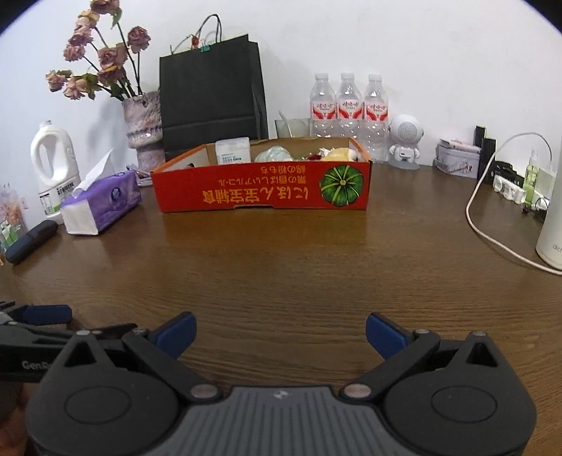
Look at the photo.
point (185,40) depth (from camera) (millimeters): 467
box pixel: (263,191)
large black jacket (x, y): No large black jacket visible
point (235,115) distance from lens (millimeters): 514
